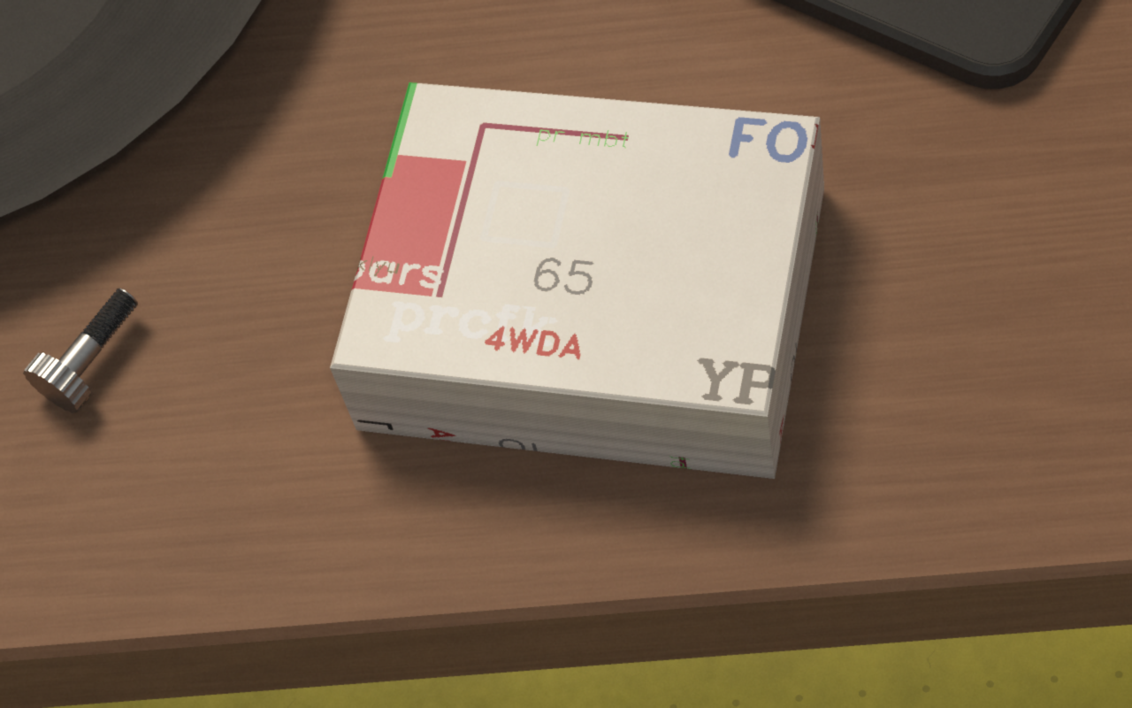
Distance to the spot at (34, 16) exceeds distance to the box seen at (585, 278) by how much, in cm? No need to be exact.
Close to 9 cm.
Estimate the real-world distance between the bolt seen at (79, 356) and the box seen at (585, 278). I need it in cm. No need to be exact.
It's about 11 cm.
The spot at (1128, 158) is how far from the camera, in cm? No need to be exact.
Looks like 52 cm.
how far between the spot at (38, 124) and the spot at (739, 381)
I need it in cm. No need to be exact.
About 18 cm apart.
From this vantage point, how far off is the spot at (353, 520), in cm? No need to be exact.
Approximately 50 cm.
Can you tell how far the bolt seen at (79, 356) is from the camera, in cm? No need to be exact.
It's roughly 52 cm from the lens.
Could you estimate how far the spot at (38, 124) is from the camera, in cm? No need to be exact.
I'd say 55 cm.
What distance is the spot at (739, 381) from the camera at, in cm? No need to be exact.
Approximately 47 cm.
